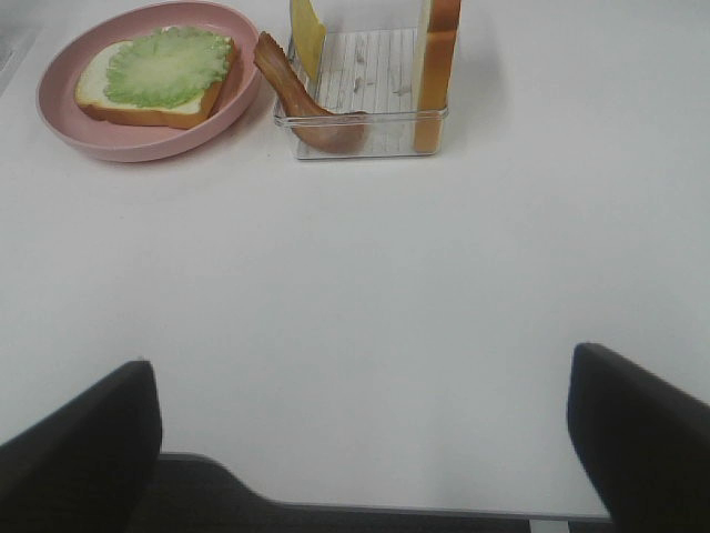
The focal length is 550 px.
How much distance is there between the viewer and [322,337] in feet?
1.20

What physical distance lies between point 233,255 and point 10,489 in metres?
0.34

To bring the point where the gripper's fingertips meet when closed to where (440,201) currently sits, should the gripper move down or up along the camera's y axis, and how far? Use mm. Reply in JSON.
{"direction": "up", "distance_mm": 65}

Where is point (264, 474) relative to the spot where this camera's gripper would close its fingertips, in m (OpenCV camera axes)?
(-0.052, 0.100, 0.200)

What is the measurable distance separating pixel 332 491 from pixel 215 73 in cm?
35.8

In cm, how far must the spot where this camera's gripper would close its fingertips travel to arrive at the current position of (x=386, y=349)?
23.7

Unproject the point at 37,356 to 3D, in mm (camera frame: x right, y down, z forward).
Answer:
(-215, 75, 378)

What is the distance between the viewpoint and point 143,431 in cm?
11.1

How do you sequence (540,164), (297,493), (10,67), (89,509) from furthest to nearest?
(10,67), (540,164), (297,493), (89,509)

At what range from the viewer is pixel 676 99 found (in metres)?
0.45

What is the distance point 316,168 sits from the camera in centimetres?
45.1

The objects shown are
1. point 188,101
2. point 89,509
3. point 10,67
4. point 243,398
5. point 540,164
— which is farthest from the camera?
point 10,67

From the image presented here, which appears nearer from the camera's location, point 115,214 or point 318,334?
point 318,334

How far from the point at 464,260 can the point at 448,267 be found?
0.039ft

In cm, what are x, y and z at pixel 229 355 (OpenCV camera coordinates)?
(-8.3, 7.2, 36.4)

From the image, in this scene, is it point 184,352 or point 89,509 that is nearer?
point 89,509

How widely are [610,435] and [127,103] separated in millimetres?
474

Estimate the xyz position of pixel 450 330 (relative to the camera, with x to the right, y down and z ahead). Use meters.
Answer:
(0.061, 0.054, 0.357)

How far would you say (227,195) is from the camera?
0.44 metres

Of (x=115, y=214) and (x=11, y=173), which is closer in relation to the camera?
(x=115, y=214)

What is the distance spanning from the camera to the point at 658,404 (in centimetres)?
9.0

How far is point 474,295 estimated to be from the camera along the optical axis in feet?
1.21

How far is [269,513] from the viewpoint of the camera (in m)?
0.31

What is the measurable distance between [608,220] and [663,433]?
33.3cm

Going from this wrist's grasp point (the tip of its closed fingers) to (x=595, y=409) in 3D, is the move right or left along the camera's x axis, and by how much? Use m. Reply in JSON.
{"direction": "right", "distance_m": 0.046}

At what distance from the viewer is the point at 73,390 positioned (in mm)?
362

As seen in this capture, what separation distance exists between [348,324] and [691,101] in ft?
1.08
